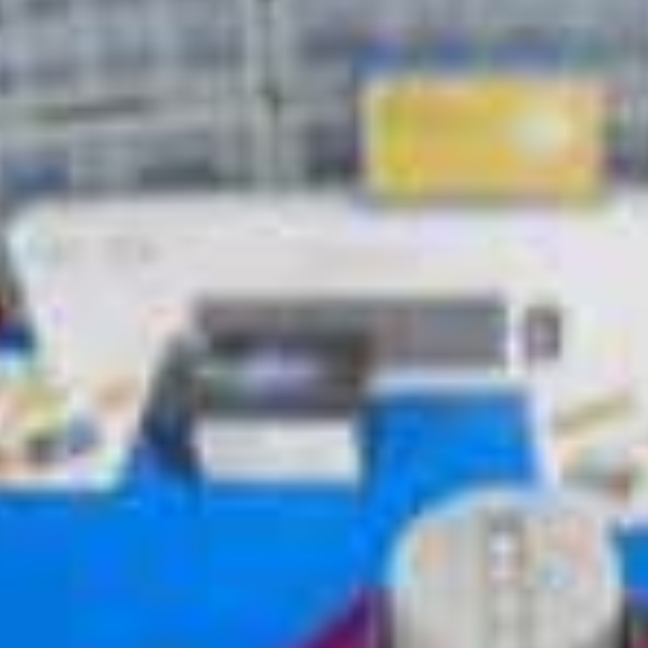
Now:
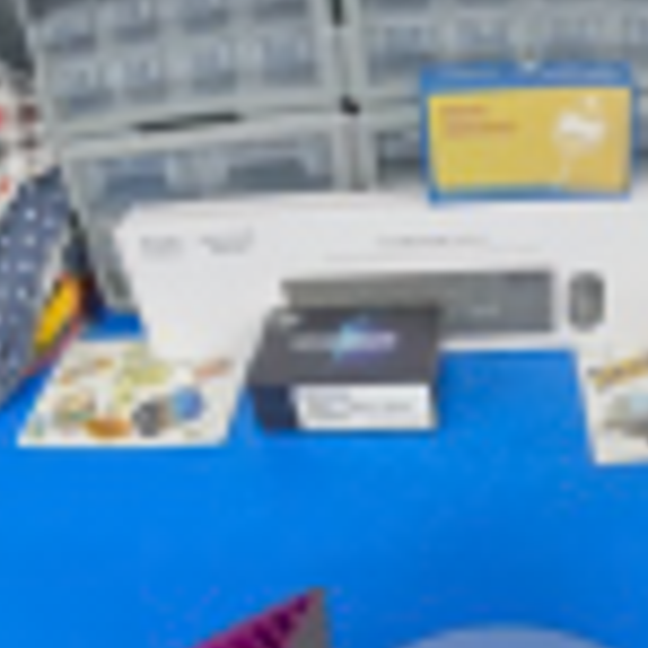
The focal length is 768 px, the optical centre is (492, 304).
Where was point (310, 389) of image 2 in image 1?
[217, 428]
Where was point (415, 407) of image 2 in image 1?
[336, 454]
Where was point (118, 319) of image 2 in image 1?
[16, 334]
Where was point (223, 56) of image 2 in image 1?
[136, 34]
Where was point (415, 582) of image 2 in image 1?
out of view
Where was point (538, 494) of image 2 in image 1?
hidden
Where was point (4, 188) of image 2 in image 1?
out of view
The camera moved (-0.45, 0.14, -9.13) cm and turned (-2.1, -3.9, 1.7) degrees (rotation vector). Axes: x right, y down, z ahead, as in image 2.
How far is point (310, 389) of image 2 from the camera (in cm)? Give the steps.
Same point in image 1: (217, 428)
Lens distortion: too large to triangulate
Estimated depth ≈ 55.0 cm
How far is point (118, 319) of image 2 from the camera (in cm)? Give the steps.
Same point in image 1: (16, 334)
Lens distortion: too large to triangulate
Estimated depth ≈ 71.4 cm
